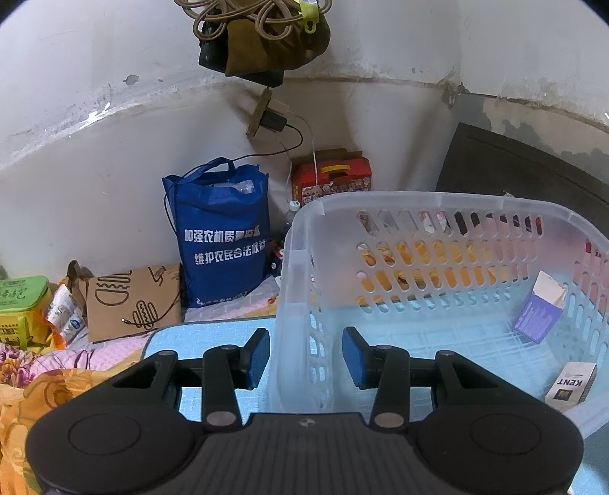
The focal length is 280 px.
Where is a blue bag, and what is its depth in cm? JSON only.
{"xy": [223, 225], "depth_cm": 63.2}
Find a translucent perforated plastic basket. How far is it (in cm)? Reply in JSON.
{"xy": [434, 258], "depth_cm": 21.3}
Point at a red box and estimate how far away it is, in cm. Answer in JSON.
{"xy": [352, 174], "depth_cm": 83.8}
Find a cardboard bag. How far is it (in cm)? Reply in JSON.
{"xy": [142, 296], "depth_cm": 68.6}
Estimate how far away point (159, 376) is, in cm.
7.4
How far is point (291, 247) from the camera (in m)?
0.158
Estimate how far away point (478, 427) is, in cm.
5.2
